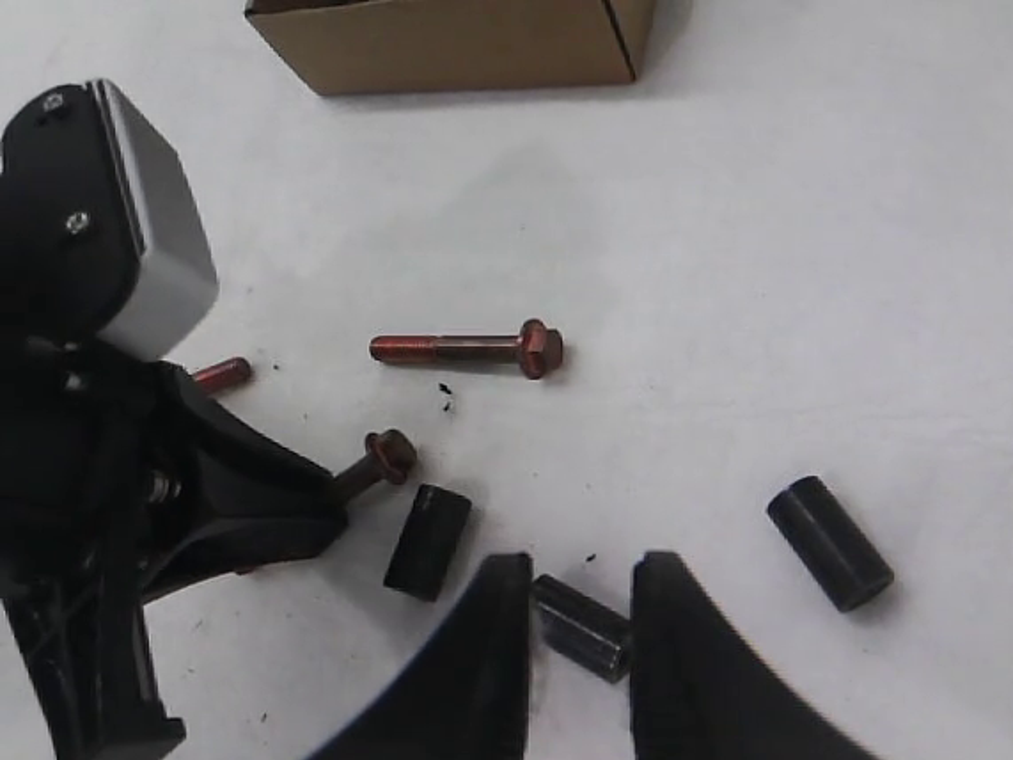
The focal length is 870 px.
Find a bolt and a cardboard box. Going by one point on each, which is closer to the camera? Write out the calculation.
Bolt: pixel (538, 347), depth: about 28.1 cm
Cardboard box: pixel (376, 45), depth: about 33.7 cm
Comparison: 28.1 < 33.7
Closer to the camera: bolt
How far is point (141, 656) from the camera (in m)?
0.186
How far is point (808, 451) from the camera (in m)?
0.254
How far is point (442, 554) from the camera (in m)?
0.267
